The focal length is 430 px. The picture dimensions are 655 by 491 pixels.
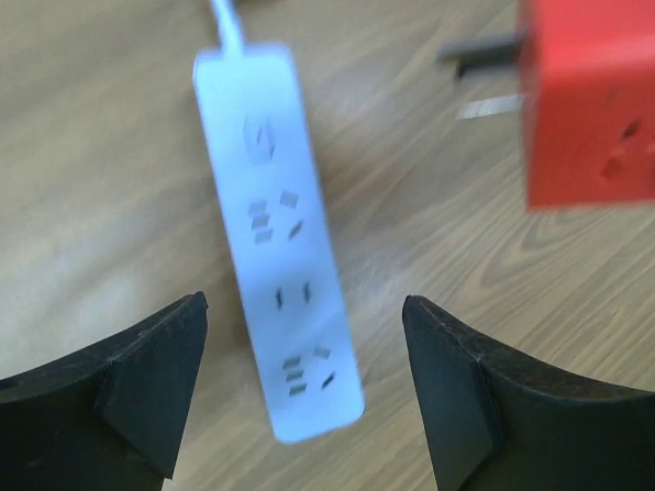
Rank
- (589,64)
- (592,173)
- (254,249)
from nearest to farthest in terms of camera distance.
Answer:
(589,64) → (592,173) → (254,249)

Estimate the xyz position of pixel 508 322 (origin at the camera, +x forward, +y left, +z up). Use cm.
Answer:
(25.3, -10.6, -4.5)

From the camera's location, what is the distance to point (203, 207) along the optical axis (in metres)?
0.207

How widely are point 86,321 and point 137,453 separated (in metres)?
0.119

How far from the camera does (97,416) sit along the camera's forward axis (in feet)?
0.258

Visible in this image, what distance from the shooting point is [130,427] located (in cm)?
9.1

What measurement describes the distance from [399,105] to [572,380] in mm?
188

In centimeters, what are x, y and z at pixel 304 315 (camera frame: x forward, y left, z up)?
(19.1, 1.0, -3.1)

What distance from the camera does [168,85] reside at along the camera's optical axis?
0.203m

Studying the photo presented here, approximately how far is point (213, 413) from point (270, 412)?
1.48 inches

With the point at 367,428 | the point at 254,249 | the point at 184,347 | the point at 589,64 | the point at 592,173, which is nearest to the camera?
the point at 589,64

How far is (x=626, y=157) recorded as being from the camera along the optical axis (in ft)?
0.305

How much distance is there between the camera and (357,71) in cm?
22.9

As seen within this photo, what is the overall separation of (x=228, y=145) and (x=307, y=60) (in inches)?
2.83

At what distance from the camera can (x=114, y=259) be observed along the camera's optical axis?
0.643 ft

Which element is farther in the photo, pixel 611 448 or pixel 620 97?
pixel 620 97

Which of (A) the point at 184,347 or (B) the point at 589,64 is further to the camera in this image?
(A) the point at 184,347

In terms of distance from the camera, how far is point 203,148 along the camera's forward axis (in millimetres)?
207

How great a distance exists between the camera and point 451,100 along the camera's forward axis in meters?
0.244

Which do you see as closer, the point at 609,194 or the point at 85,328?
the point at 609,194

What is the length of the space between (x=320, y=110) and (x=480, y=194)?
10.3 cm

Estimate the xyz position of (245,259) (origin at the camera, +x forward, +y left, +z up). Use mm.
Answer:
(185, 35, -6)

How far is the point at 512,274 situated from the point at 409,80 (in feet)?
0.413
